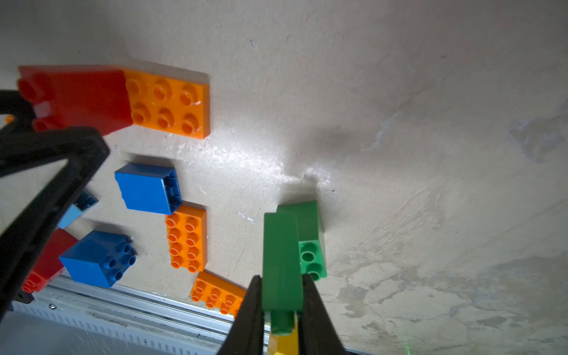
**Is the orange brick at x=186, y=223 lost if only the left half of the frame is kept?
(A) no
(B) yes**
A

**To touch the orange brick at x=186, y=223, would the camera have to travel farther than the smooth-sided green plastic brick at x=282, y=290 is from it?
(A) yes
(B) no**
A

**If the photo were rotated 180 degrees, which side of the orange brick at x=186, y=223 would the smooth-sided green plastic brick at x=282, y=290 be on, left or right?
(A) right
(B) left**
B

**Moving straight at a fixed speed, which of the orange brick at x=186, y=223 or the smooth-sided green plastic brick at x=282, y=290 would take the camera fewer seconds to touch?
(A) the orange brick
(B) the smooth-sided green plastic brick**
B

